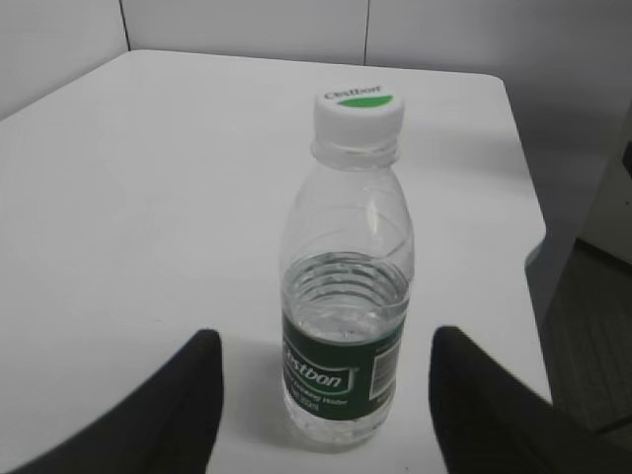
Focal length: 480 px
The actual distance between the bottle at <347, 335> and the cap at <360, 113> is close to 92 mm.
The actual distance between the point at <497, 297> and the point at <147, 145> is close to 375 mm.
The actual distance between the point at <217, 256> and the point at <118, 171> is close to 171 mm.
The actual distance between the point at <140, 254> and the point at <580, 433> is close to 344 mm.
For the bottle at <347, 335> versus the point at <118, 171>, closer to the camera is the bottle at <347, 335>.
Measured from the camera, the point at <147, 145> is 514 mm away.
